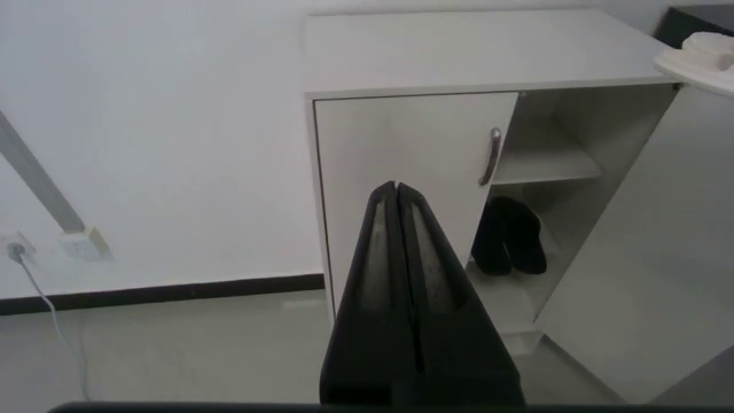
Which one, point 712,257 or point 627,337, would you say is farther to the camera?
point 627,337

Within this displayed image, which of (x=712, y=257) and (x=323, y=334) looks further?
(x=323, y=334)

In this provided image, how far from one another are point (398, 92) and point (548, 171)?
0.346 meters

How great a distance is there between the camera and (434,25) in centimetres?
52.8

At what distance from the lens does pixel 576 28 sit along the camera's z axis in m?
0.550

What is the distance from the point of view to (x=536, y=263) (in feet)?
2.427

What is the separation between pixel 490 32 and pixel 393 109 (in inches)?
8.72

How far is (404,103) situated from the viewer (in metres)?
0.411

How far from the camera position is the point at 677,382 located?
25.33 inches

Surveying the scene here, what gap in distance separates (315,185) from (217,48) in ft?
1.099

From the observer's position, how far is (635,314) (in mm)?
651

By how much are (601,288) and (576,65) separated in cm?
43.1

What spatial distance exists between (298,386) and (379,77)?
766mm

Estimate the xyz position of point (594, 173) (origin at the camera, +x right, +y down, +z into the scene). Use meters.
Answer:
(0.385, -0.065, 0.635)

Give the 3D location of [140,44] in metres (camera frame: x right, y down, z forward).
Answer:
(-0.362, -0.268, 0.593)

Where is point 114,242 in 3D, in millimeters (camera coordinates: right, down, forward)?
(-591, 71, 869)

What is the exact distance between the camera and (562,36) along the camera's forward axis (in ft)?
1.714

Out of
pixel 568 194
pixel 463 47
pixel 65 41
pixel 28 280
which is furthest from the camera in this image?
pixel 28 280

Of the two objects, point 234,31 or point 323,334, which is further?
point 323,334

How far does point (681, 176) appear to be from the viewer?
51.1 cm

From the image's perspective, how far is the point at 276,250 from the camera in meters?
0.954

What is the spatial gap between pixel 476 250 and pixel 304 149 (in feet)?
1.314

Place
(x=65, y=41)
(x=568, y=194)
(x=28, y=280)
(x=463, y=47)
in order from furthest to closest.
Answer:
(x=28, y=280), (x=568, y=194), (x=65, y=41), (x=463, y=47)
